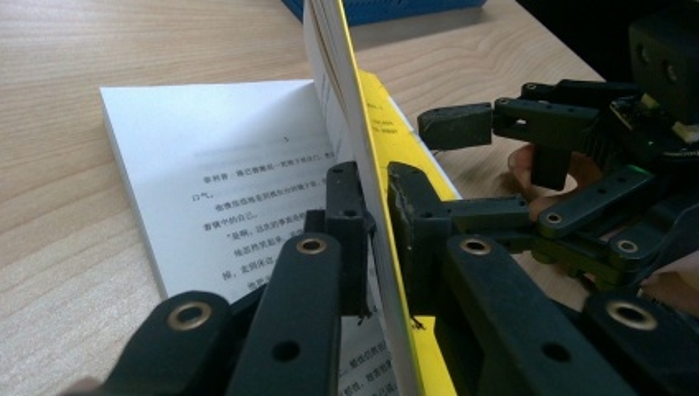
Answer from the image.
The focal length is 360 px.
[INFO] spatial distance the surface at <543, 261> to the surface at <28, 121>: 21.1 centimeters
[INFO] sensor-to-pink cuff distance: no pink cuff in this image
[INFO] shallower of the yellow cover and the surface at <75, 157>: the surface at <75, 157>
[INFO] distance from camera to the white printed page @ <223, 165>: 15.7 centimeters
